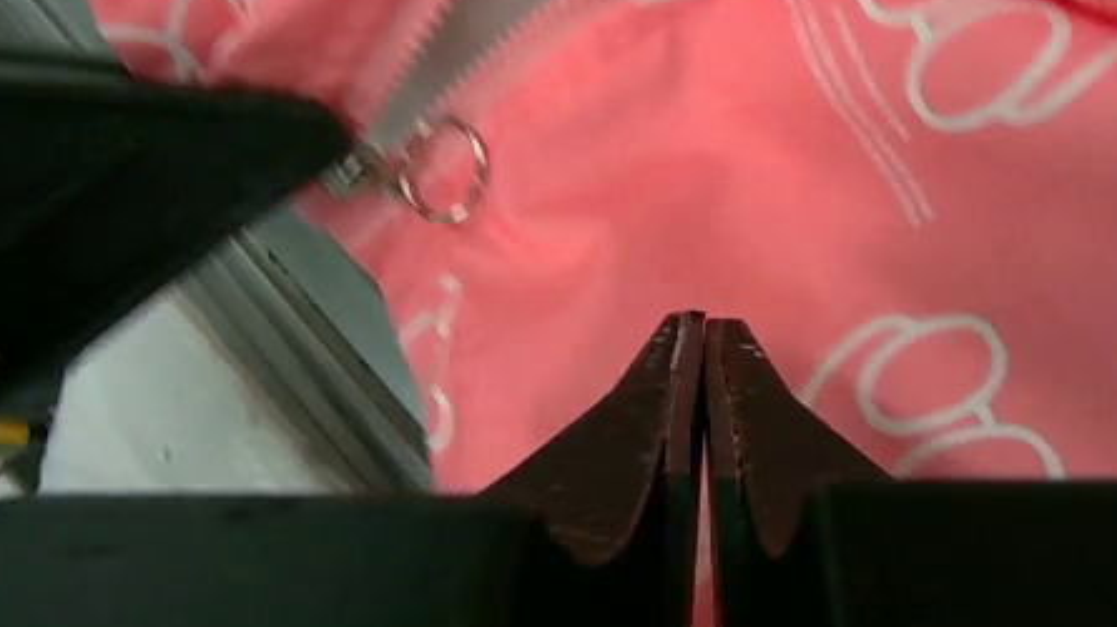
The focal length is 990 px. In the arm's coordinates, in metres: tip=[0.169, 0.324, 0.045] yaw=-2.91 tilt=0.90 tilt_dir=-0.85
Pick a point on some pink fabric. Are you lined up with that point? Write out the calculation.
Pink fabric: at (1042, 216)
Where the gripper would land if it went straight down: (757, 317)
Gap right in the image: about 0.044 m
Gap up in the image: about 0.018 m
Image right, in the arm's axes = (cos(yaw), sin(yaw)) = (cos(-2.91), sin(-2.91)) = (-0.973, -0.230)
Image up, in the arm's axes = (-sin(yaw), cos(yaw)) = (0.230, -0.973)
Move = gap right * image right + gap up * image up = 0.044 * (-0.973, -0.230) + 0.018 * (0.230, -0.973) = (-0.039, -0.028) m
Goal = tip + move = (0.169, 0.324) + (-0.039, -0.028) = (0.130, 0.296) m
Length of the move = sqrt((-0.039)^2 + (-0.028)^2) = 0.048 m
Lined up (within 0.02 m)? 0.048 >= 0.02, so no
